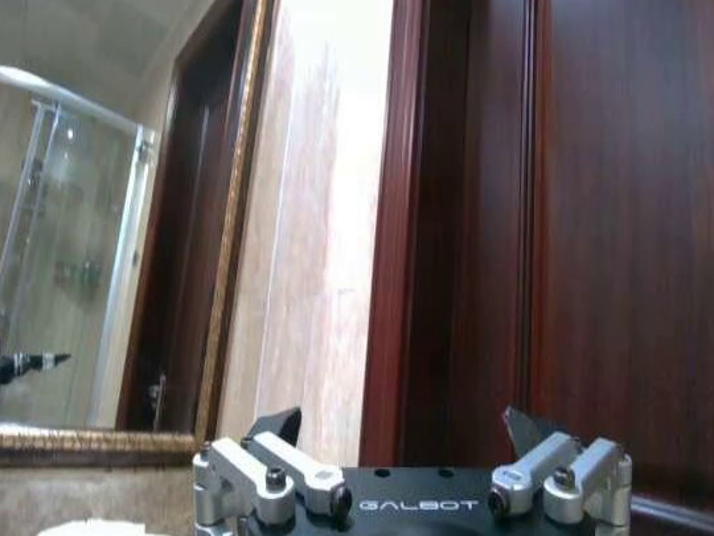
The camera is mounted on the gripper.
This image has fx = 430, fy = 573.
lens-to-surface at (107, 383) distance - 190.3 cm
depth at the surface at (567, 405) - 52.1 cm
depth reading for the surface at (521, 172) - 63.9 cm
